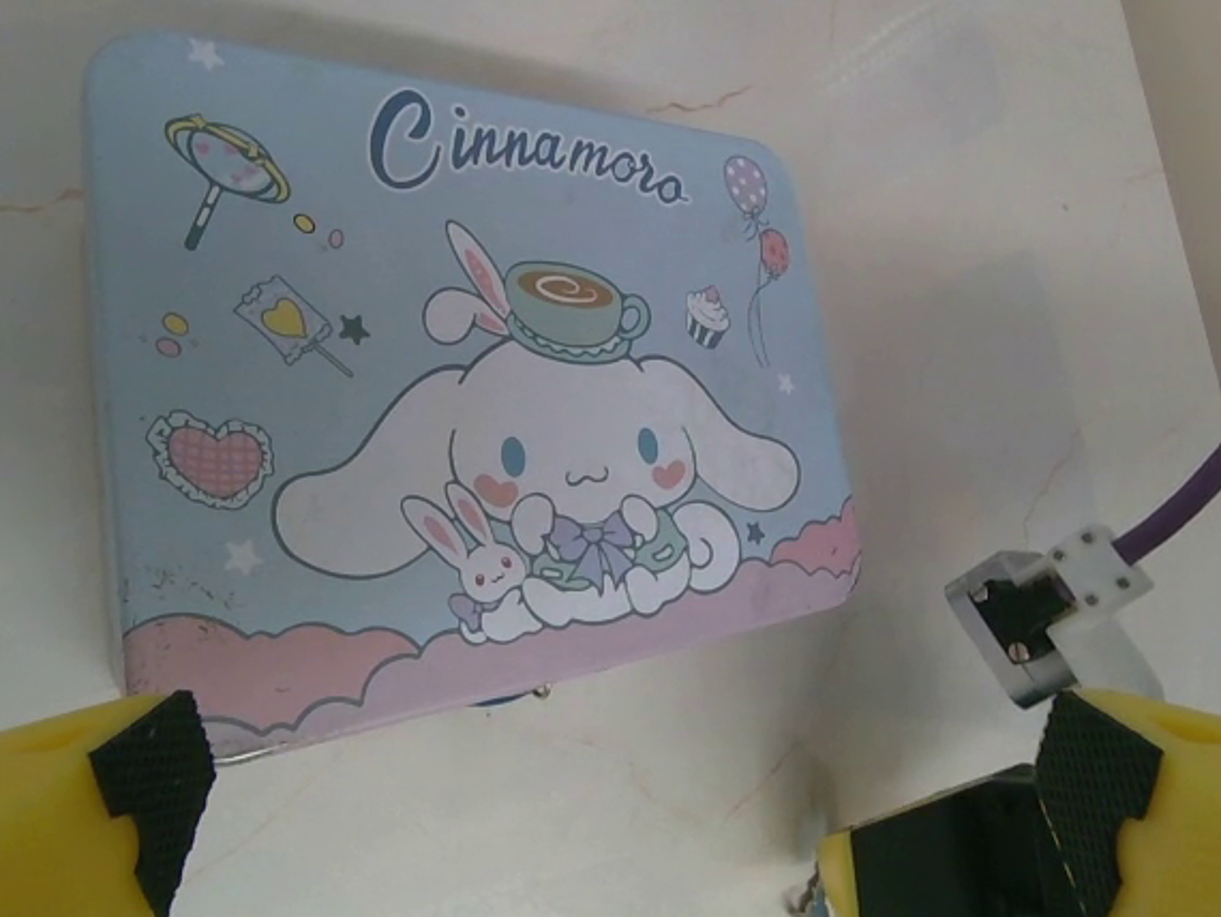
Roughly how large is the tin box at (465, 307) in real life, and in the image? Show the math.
Physical size ≈ 12.8 cm
Edges: (450, 86), (494, 699)
Apparent size = √((494 − 450)² + (699 − 86)²) = 615 px
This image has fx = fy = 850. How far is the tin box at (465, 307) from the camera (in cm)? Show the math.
Distance from the camera = focal length × physical size / apparent size = 850 × 12.8 / 615 = 17.7 cm
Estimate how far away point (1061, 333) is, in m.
0.462
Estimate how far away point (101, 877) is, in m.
0.077
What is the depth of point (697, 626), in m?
0.191
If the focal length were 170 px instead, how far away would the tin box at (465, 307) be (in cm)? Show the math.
Distance from the camera = focal length × physical size / apparent size = 170 × 12.8 / 615 = 3.5 cm
